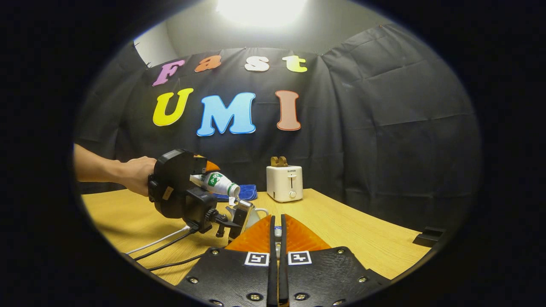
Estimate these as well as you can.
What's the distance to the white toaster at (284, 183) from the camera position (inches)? ~21.5 inches
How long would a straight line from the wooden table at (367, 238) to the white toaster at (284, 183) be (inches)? ~15.7 inches
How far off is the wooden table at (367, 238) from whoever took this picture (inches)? ~7.2 inches
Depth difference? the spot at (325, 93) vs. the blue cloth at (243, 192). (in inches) ~8.2 inches
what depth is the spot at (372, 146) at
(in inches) ~21.4 inches
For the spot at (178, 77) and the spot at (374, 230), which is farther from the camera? the spot at (178, 77)
